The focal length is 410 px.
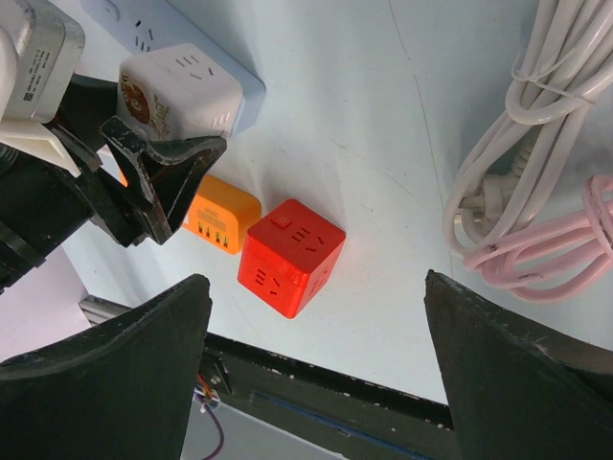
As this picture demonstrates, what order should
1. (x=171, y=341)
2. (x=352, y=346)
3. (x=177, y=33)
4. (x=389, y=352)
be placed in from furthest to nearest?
(x=352, y=346), (x=389, y=352), (x=177, y=33), (x=171, y=341)

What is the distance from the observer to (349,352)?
40.8 cm

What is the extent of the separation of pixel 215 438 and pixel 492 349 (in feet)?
2.309

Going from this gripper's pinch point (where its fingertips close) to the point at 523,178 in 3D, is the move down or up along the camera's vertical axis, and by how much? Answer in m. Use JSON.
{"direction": "up", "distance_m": 0.043}

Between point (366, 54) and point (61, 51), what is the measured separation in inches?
6.39

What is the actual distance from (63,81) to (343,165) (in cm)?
17.9

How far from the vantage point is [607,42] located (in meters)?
0.164

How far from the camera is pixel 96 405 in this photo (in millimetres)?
74

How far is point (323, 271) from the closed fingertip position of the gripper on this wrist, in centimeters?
17.8

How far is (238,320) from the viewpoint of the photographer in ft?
1.641

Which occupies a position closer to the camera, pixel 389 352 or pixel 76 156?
pixel 76 156

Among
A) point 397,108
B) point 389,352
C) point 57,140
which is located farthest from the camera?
point 389,352

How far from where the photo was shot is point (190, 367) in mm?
125

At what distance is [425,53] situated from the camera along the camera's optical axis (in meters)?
0.230

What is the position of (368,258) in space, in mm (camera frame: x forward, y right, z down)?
(331, 50, 23)

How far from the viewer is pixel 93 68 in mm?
414

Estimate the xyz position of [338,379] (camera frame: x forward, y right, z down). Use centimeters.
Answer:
(45.3, 3.6, 16.5)

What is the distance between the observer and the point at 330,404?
1.547ft

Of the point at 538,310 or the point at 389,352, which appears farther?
the point at 389,352

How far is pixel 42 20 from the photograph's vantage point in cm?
15.4

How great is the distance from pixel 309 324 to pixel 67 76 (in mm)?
310

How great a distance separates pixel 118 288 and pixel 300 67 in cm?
53.1

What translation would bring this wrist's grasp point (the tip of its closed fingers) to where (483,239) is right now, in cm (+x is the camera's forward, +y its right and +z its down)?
(7.8, 9.5, -1.3)

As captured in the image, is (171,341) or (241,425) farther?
(241,425)

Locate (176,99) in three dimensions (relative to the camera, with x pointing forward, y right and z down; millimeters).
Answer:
(244, -76, -77)

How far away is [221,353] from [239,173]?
11.80 inches

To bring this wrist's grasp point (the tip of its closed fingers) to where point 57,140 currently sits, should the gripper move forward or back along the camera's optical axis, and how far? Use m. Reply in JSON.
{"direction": "forward", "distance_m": 0.035}
